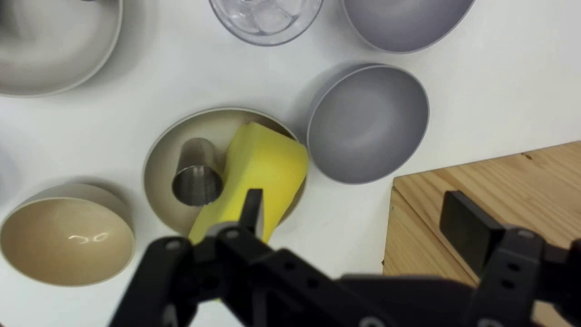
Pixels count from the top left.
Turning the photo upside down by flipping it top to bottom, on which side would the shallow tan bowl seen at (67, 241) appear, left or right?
left
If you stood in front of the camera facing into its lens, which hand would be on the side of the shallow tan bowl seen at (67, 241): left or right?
right
